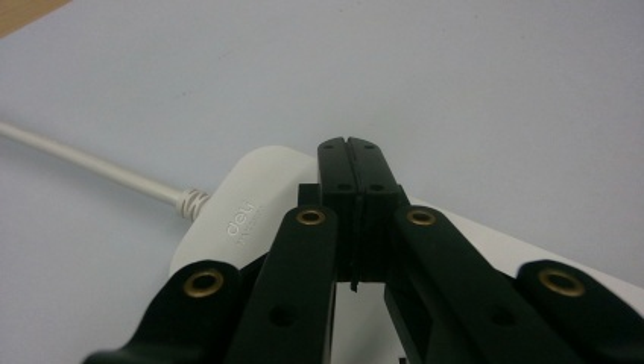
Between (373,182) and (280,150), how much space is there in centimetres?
5.6

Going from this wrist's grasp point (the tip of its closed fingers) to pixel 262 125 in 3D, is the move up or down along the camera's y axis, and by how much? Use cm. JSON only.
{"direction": "up", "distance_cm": 2.6}

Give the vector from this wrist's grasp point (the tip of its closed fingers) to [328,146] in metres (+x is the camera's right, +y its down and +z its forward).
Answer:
(-0.003, -0.007, 0.000)

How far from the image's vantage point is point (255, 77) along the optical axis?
19.6cm

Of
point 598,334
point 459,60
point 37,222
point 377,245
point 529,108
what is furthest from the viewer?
point 459,60

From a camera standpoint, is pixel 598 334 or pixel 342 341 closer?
pixel 598 334

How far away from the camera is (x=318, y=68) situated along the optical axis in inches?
7.78

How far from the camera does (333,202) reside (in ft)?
0.274

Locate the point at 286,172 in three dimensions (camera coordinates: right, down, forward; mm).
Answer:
(-14, -4, 127)

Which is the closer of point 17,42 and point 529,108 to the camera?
point 529,108

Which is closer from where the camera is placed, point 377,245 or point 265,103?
point 377,245

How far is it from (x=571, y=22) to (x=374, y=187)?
0.724ft

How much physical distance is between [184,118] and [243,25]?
8.4cm

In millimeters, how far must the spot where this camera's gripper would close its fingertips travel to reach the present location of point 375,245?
33

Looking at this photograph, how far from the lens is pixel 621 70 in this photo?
0.188 metres

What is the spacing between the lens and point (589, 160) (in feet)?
0.525

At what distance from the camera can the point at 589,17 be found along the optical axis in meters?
0.212

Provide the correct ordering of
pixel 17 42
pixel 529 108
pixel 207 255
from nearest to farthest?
pixel 207 255 < pixel 529 108 < pixel 17 42

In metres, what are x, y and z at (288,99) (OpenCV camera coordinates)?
(-0.019, -0.047, 0.186)

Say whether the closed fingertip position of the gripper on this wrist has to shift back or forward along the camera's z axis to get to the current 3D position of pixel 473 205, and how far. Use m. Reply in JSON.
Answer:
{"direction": "forward", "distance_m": 0.043}

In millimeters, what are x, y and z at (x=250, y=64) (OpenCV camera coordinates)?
(-44, -72, 202)

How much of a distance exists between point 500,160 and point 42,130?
0.806 feet

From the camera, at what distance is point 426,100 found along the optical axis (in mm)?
182

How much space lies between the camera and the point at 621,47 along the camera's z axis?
7.78 inches

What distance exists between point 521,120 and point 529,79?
0.033 metres

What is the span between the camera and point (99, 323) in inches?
5.15

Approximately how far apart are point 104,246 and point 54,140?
3.08 inches
